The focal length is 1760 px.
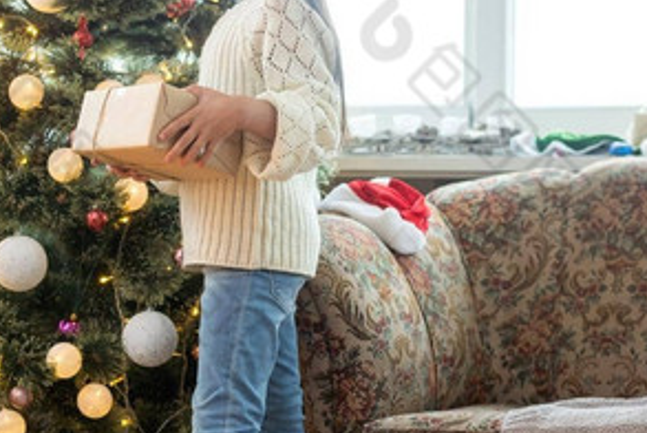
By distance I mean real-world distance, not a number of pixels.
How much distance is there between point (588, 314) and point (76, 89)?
998 mm

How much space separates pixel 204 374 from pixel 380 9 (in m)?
1.61

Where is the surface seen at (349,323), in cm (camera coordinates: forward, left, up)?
(278, -4, -17)

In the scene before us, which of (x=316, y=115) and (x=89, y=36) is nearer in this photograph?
(x=316, y=115)

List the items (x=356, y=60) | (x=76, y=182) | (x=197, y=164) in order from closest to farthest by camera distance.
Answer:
(x=197, y=164) → (x=76, y=182) → (x=356, y=60)

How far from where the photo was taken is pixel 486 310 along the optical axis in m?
3.23

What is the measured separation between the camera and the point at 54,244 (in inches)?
116

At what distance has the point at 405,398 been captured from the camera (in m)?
2.87

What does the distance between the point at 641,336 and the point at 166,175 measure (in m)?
1.03

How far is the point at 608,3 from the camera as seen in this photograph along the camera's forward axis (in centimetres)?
389

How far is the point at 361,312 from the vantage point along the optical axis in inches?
110

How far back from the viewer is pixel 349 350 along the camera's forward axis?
2786 millimetres

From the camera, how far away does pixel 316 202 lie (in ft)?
9.29

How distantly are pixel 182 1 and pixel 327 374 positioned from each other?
0.67 m

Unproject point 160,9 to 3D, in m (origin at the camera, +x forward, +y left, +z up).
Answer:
(2.93, 0.27, 0.34)

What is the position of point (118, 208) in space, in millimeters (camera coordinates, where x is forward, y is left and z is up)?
(2937, 344, 13)

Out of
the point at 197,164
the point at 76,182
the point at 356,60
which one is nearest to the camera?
the point at 197,164

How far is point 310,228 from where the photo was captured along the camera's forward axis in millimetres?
2602

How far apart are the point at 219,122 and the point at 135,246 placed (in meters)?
0.66

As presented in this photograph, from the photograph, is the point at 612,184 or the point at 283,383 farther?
the point at 612,184

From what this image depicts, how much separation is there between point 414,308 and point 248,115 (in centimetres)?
72

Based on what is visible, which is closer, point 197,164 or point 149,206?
point 197,164

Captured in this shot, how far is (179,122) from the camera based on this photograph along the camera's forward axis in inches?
92.1
